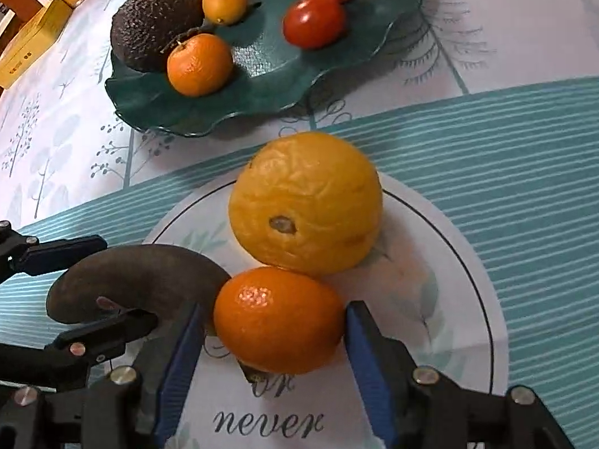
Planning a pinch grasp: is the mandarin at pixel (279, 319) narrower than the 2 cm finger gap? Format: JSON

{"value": false}

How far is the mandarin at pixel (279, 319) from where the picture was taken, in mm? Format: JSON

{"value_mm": 106}

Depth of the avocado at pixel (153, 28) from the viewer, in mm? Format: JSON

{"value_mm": 190}

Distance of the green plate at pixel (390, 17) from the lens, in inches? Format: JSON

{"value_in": 5.7}

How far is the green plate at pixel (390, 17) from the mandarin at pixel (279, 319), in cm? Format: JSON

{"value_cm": 14.9}

